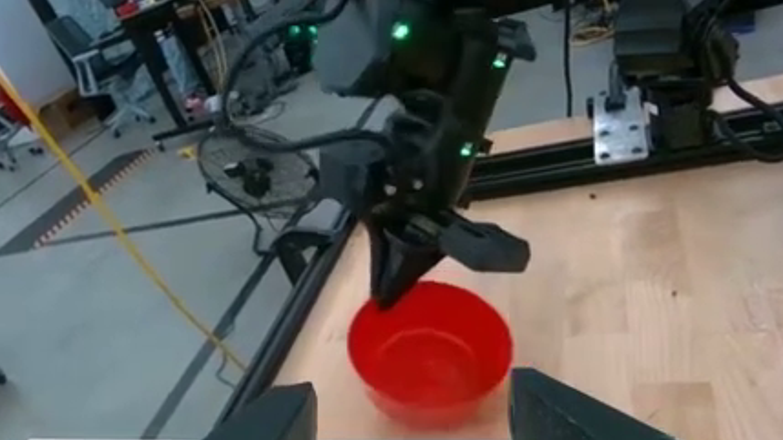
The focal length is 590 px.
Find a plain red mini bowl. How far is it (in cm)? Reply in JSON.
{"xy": [429, 347], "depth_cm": 45.9}
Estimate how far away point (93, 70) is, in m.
5.219
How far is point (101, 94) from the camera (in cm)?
542.2
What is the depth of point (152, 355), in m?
2.316
